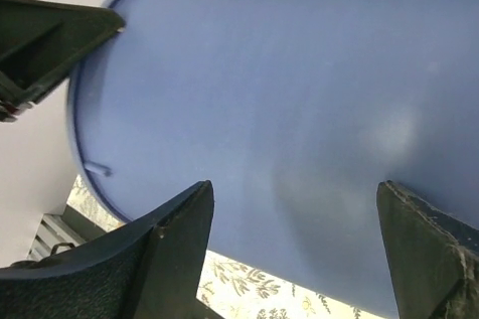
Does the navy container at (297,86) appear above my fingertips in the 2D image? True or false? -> true
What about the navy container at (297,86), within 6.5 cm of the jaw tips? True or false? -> true
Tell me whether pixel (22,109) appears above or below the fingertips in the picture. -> above
